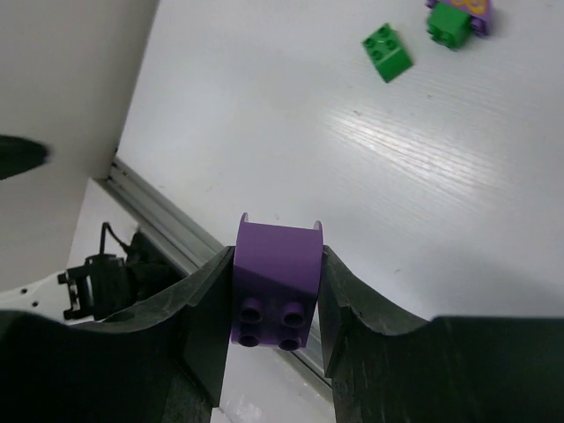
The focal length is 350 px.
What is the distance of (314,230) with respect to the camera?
133 millimetres

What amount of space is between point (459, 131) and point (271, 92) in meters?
0.24

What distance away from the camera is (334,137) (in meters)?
0.40

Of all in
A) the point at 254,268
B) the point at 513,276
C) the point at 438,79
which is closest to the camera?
the point at 254,268

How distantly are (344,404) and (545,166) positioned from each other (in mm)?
307

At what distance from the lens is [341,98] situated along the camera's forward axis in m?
0.40

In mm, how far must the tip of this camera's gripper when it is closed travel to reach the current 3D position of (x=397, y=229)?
241

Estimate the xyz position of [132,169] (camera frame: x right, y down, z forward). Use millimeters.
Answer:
(-288, -72, 631)

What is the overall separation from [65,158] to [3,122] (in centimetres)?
11.2

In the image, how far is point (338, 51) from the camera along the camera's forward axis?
396 millimetres

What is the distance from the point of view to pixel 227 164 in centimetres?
49.5

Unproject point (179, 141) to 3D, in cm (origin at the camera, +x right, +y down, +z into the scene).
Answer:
(-17.8, -10.9, 55.5)

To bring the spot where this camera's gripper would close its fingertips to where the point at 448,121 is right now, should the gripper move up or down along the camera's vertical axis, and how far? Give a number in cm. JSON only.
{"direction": "up", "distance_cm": 10.4}

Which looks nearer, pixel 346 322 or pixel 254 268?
pixel 346 322

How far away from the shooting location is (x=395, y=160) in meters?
0.36

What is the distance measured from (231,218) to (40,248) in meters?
0.48

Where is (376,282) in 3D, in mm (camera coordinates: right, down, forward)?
(93, 79, 371)

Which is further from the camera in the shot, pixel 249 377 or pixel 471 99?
pixel 249 377

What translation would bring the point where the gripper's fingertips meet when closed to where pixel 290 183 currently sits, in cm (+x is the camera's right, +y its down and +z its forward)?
(0.7, -5.1, 28.5)

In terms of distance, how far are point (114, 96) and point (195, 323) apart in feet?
2.33

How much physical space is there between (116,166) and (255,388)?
1.614 feet

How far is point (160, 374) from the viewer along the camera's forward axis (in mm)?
63

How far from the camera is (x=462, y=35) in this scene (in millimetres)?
310

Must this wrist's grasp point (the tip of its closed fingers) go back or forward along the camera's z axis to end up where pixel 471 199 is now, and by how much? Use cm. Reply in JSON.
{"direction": "forward", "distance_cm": 17.1}

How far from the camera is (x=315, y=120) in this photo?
1.358ft

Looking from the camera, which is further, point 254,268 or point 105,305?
point 105,305

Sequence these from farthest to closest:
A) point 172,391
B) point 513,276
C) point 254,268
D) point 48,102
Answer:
point 48,102, point 513,276, point 254,268, point 172,391
